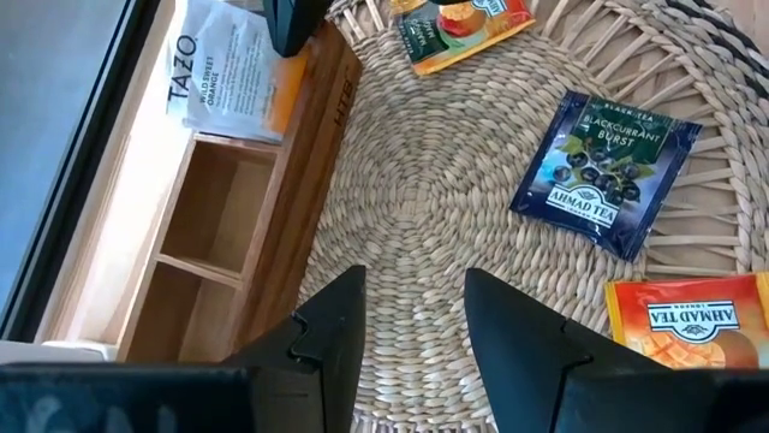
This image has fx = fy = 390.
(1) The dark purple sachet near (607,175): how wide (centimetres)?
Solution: Approximately 6.4cm
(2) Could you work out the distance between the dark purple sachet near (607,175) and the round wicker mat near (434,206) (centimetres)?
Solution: Approximately 9.0cm
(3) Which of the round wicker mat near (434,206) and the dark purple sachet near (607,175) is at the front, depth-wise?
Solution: The dark purple sachet
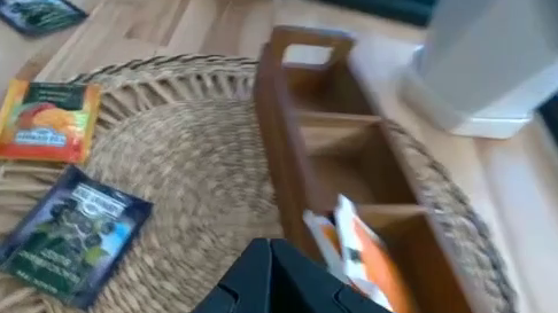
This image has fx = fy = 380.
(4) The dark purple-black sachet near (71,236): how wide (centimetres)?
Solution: Approximately 6.2cm
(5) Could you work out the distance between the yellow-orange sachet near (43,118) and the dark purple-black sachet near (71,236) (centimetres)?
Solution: Approximately 10.1cm
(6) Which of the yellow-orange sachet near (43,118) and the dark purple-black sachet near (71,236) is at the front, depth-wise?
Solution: The dark purple-black sachet
